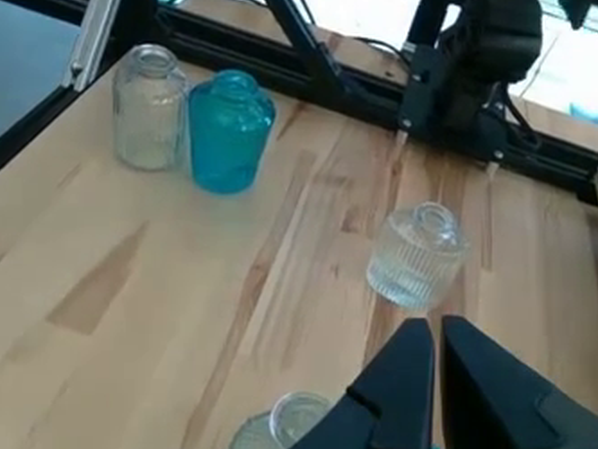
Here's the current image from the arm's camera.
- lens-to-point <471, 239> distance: 21.5 inches.
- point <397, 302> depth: 18.6 inches.
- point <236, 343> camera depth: 16.5 inches.
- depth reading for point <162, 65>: 19.0 inches.
